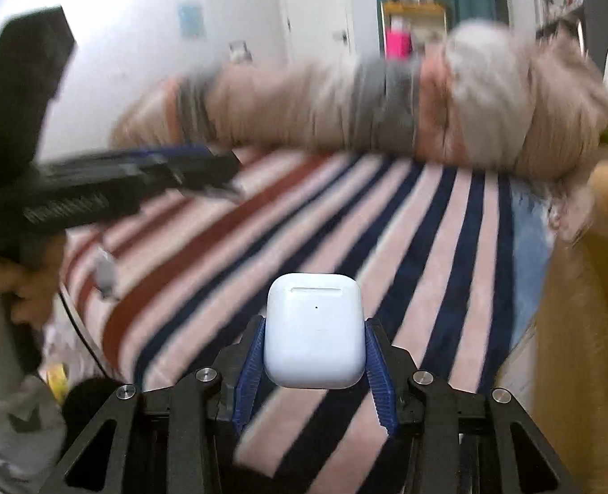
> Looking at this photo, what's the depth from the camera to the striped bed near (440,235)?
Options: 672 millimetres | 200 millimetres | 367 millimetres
367 millimetres
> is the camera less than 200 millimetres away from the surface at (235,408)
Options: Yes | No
Yes
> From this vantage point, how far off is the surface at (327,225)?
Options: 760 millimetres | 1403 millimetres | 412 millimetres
412 millimetres
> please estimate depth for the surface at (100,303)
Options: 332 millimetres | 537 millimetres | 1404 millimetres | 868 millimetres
332 millimetres
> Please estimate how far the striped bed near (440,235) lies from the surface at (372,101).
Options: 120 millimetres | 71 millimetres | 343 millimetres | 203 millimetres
343 millimetres
